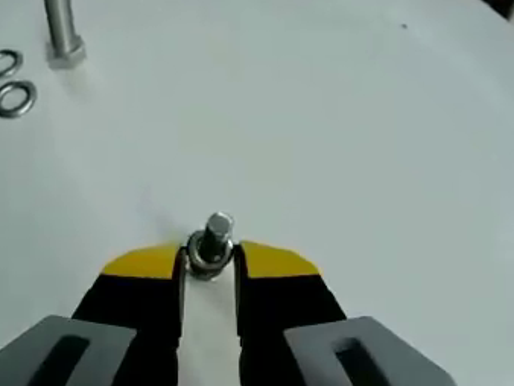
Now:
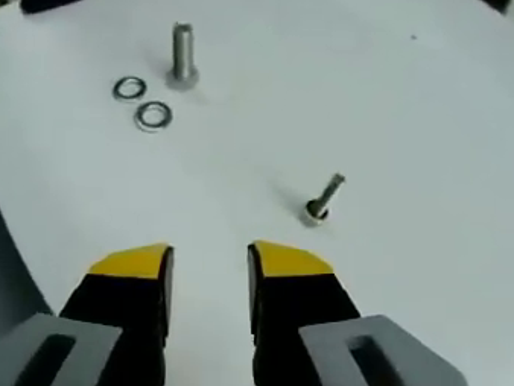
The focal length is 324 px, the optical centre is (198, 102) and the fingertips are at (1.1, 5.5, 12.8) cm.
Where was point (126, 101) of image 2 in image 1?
out of view
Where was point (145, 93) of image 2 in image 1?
[17, 70]
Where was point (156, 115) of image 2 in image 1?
[15, 98]
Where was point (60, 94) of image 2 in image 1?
out of view
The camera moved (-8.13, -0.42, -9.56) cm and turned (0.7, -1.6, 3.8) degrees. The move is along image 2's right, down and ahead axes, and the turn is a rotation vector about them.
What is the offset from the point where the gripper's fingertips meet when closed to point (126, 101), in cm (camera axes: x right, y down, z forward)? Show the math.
In image 1: out of view, so can't triangulate
Depth ≈ 32.0 cm
Right of the camera = (x − centre x) × depth ÷ focal length = (126 − 198) × 32.0 ÷ 324 = -7.1 cm
Down from the camera = (y − centre y) × depth ÷ focal length = (101 − 102) × 32.0 ÷ 324 = -0.1 cm
From the fingertips = (right, down, depth) − fingertips = (-7.1, -0.1, 32.0) − (1.1, 5.5, 12.8) = (-8.2, -5.6, 19.2) cm
Between the fingers? no
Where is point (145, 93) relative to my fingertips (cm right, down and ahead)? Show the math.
In image 1: (17, 70)
Lens distortion: too large to triangulate
Depth ≈ 32.8 cm
Right of the camera = (x − centre x) × depth ÷ focal length = (145 − 198) × 32.8 ÷ 324 = -5.4 cm
Down from the camera = (y − centre y) × depth ÷ focal length = (93 − 102) × 32.8 ÷ 324 = -0.9 cm
From the fingertips = (right, down, depth) − fingertips = (-5.4, -0.9, 32.8) − (1.1, 5.5, 12.8) = (-6.5, -6.4, 20.0) cm
Between the fingers? no
